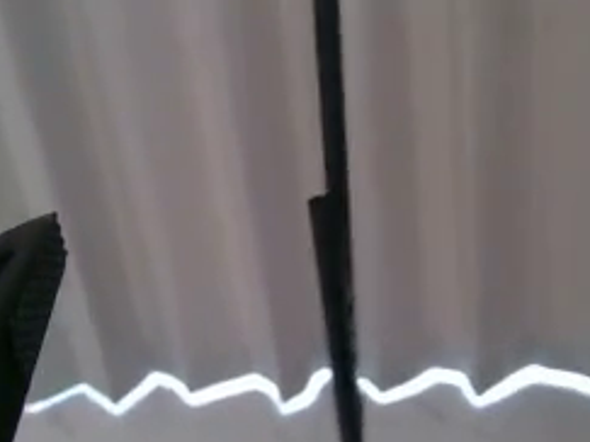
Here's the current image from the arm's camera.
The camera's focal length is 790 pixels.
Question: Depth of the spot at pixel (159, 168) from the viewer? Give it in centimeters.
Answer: 140.2 centimeters

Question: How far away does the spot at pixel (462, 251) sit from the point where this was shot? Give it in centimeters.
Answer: 143.5 centimeters

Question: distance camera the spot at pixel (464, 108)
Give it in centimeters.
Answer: 131.2 centimeters

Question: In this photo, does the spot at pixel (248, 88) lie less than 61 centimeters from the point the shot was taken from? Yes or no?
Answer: no

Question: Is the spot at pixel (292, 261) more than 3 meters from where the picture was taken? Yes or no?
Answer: no

